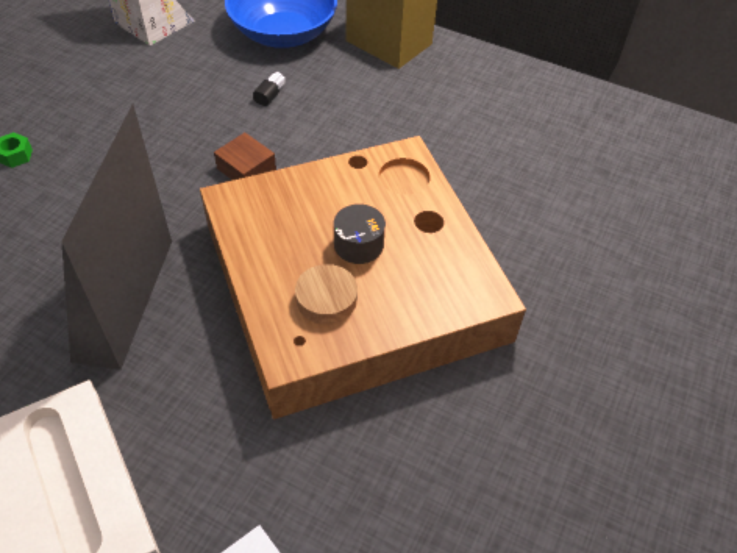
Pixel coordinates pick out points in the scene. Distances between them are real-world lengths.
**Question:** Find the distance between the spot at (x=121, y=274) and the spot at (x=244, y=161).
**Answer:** 0.167 m

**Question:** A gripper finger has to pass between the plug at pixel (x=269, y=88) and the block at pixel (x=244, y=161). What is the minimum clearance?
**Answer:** 0.057 m

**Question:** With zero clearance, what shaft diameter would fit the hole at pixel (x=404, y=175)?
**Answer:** 0.040 m

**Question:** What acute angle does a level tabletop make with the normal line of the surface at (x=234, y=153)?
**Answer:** 89°

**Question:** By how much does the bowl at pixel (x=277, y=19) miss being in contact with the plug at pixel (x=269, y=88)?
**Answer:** 0.033 m

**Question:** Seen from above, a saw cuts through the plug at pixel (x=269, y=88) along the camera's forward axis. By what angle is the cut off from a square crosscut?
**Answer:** 64°

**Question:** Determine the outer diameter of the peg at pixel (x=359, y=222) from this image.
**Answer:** 0.036 m

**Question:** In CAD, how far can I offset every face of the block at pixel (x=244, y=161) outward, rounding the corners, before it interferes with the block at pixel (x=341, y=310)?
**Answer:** 0.026 m

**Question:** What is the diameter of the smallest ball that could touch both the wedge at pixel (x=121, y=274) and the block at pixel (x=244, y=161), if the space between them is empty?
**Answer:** 0.078 m

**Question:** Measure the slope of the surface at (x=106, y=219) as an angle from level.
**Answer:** 90°

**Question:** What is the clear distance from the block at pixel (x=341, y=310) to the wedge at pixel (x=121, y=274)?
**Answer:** 0.030 m

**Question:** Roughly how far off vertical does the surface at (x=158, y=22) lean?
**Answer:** 0°

